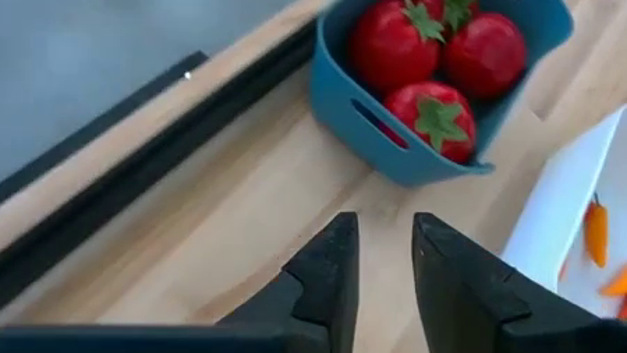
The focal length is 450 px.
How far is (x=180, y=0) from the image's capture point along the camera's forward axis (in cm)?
139.0

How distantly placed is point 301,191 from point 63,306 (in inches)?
6.03

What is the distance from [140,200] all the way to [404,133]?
0.167 meters

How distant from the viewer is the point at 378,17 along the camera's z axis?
30.8cm

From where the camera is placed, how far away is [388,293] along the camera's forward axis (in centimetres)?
31.1

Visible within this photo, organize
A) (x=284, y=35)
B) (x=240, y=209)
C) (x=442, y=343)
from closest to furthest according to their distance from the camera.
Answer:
(x=442, y=343) < (x=240, y=209) < (x=284, y=35)

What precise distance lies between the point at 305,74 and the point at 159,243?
16.1cm

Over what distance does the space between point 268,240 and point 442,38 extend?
7.41 inches

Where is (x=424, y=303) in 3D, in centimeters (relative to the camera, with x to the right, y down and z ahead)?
(2.3, 2.6, 9.1)

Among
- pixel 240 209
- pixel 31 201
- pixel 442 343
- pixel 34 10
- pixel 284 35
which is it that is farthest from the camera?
pixel 34 10

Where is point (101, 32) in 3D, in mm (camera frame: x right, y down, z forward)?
(-592, -403, 1290)

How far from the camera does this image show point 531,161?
0.383m

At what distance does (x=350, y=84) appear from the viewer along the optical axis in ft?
0.857

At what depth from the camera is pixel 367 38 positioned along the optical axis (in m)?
0.310

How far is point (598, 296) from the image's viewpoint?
0.348 metres

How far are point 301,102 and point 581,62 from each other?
31.5 centimetres

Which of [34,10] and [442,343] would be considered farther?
[34,10]

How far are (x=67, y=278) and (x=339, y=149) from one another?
18.8 cm

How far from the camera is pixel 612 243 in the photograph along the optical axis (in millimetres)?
369

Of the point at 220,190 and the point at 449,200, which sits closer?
the point at 220,190

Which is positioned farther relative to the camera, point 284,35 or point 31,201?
point 284,35

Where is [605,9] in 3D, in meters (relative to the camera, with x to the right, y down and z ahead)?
(0.339, -0.194, 0.488)

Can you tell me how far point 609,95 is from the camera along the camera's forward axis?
441 mm
